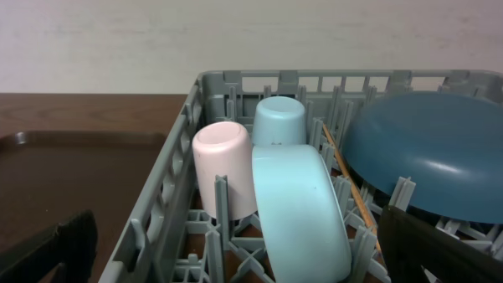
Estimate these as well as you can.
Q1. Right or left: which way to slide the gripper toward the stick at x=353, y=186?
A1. right

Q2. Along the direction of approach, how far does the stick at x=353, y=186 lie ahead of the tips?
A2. about 165 mm

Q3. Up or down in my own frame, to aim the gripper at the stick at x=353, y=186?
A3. down

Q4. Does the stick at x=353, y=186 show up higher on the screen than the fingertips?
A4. yes

